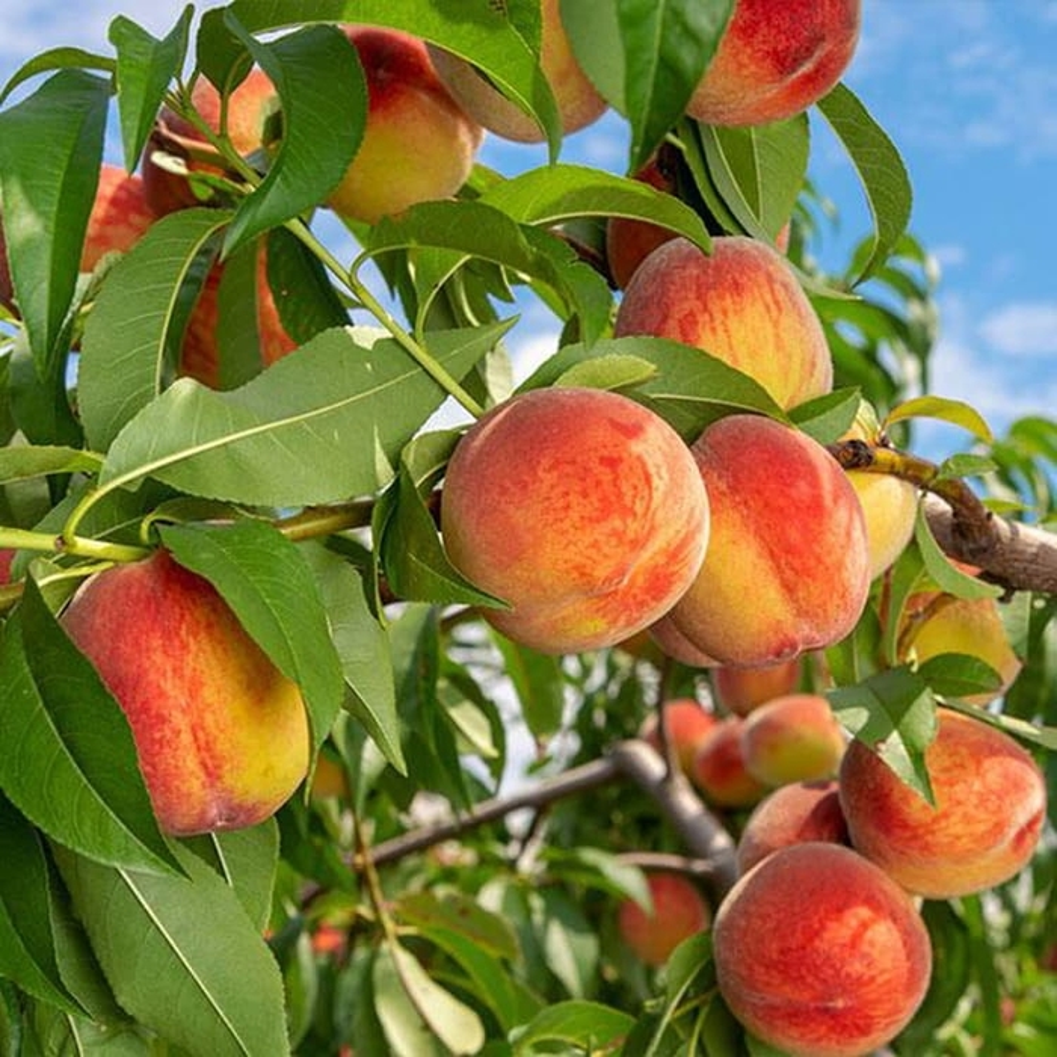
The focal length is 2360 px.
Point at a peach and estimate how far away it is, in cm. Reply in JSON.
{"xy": [191, 696], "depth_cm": 61.6}
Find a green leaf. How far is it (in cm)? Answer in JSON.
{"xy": [293, 422], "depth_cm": 64.2}
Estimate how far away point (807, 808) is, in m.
0.94
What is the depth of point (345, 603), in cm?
65.3
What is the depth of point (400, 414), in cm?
66.0
